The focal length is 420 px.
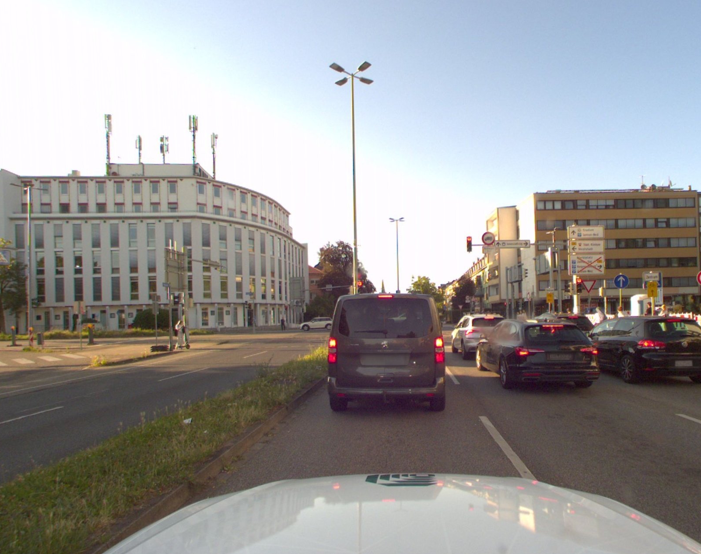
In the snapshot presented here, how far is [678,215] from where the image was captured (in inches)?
2230

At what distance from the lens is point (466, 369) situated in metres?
11.5

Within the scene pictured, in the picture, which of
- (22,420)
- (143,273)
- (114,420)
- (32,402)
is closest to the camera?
(114,420)

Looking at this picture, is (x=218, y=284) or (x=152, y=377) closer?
(x=152, y=377)

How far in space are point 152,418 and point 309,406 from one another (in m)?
2.38

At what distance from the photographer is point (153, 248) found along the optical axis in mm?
61548

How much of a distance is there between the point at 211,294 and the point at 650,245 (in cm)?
6367

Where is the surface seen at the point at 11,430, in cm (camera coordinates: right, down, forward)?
(-489, 223, 658)

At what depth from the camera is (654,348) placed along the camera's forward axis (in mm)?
8072

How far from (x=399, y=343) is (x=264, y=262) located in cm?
6482

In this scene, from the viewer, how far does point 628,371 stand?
856 centimetres

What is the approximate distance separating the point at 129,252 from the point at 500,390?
62843mm

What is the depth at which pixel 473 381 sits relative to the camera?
9193 millimetres

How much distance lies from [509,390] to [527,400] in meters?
0.91

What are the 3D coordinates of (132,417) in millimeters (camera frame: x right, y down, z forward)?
(-3460, 2258, 7096)

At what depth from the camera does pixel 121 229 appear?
61950 mm

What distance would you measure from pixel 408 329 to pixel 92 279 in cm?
6568

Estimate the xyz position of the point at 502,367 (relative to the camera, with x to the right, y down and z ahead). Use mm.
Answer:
(3204, 1870, 8436)

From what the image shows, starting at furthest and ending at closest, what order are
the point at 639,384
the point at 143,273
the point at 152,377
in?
1. the point at 143,273
2. the point at 152,377
3. the point at 639,384

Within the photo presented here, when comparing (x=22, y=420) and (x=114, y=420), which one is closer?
(x=114, y=420)

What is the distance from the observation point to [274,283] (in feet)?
235

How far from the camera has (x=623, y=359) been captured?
873 centimetres

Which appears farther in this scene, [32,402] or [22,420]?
[32,402]
